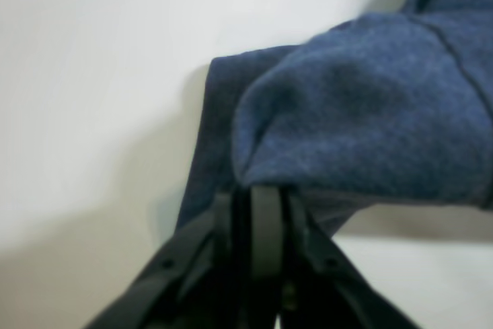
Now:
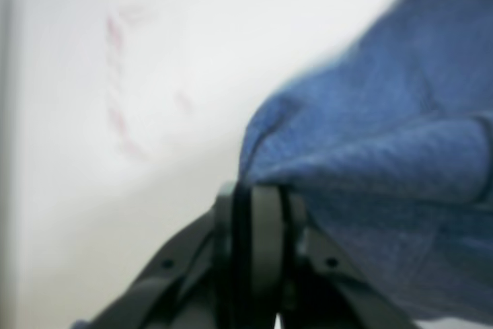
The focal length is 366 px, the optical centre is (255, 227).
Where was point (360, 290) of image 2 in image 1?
on the gripper
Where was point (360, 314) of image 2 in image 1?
on the gripper
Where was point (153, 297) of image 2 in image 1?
on the gripper
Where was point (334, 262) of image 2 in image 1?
on the gripper
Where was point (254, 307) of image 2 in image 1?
on the gripper
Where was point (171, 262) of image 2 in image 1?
on the gripper
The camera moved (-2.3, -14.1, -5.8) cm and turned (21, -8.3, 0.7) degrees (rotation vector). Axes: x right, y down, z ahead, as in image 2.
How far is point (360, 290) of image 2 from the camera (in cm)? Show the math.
Match in image 1: it moves with the camera, so can't triangulate
Estimated depth ≈ 7.7 cm
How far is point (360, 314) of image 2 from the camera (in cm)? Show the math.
Match in image 1: it moves with the camera, so can't triangulate
Estimated depth ≈ 6.9 cm
